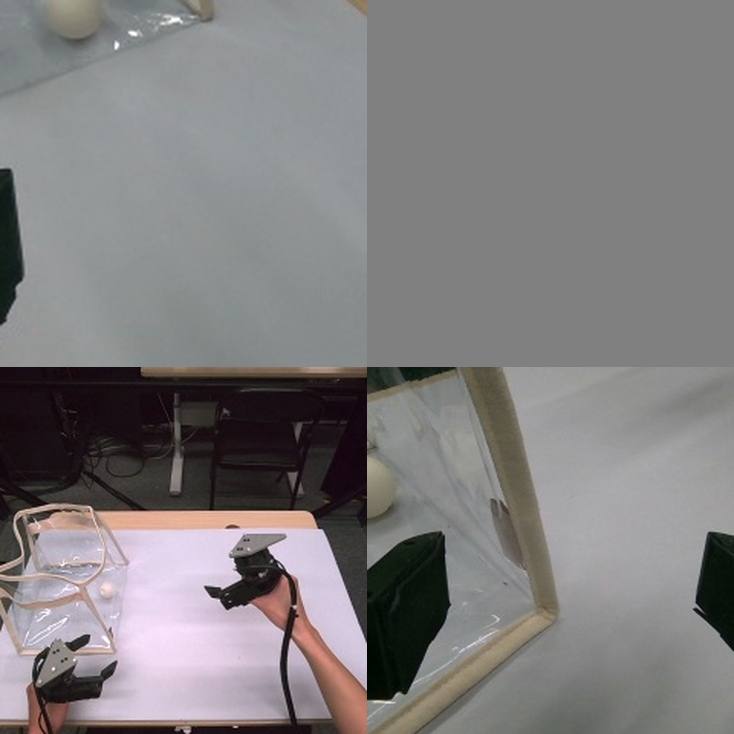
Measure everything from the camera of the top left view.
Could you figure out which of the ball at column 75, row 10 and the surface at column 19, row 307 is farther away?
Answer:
The ball at column 75, row 10, by depth.
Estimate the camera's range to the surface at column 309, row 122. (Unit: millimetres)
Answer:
I'd estimate 323 mm.
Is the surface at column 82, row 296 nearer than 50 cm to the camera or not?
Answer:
yes
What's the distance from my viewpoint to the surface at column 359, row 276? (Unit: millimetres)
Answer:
It's about 265 mm away.
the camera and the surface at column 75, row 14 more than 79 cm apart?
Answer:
no
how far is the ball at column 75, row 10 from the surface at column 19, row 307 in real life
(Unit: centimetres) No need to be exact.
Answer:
Straight line: 20 cm.
